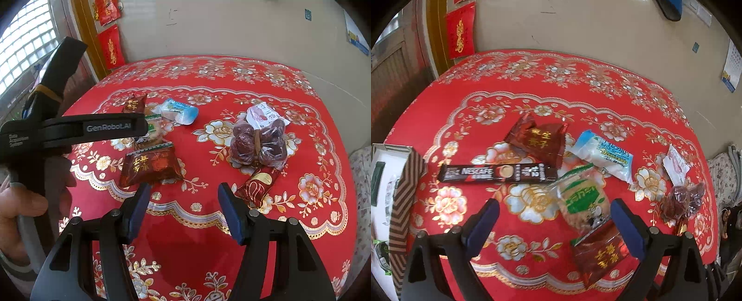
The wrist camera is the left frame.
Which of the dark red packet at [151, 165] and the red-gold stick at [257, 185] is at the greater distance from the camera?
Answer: It would be the dark red packet.
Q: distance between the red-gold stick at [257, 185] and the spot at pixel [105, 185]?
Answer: Somewhere around 200 millimetres.
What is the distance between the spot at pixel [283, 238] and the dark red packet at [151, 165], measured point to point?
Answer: It's about 148 millimetres.
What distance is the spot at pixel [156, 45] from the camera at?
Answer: Close to 515 millimetres.
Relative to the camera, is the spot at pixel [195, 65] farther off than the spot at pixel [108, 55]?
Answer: No.
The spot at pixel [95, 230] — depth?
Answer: That's 63 millimetres.
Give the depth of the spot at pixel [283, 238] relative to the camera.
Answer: Roughly 56 millimetres.
